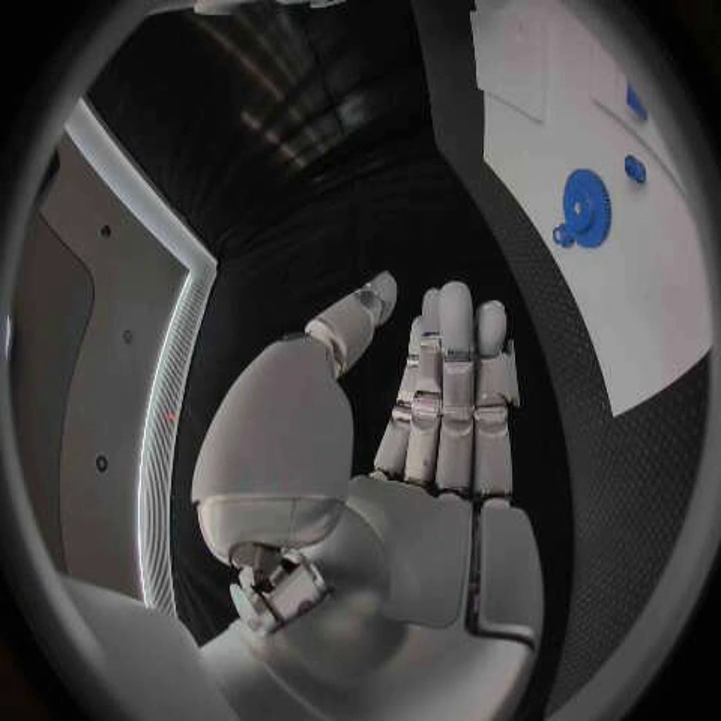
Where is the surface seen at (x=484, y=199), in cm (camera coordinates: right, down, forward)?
(24.9, -26.5, 32.4)

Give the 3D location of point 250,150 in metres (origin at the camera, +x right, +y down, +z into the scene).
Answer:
(-0.647, -0.957, 0.816)

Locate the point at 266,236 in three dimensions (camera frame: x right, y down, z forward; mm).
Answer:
(-639, -653, 1161)

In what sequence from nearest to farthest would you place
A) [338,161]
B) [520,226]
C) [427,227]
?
[520,226] → [427,227] → [338,161]

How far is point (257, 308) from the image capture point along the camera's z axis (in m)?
0.972

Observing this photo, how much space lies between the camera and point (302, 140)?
2.854ft

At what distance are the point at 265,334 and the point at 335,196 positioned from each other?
2.431 ft

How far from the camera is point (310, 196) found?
110.0 centimetres

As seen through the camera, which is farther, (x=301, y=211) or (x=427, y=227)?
(x=301, y=211)

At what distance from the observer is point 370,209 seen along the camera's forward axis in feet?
2.958

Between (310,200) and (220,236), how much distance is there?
2.503 feet

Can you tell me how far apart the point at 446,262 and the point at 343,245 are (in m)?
0.473

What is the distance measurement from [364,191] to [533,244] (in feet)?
3.224

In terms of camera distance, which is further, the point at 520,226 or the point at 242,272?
the point at 242,272

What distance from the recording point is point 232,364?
0.930 m

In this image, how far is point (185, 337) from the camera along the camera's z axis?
104.7 cm

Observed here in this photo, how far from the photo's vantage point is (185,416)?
99.5 cm

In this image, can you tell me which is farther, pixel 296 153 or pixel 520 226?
pixel 296 153

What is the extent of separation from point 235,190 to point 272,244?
0.423 m

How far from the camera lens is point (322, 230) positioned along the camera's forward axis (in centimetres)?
97.5

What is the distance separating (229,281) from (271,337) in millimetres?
670

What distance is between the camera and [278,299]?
929 millimetres

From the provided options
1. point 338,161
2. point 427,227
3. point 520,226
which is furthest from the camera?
point 338,161
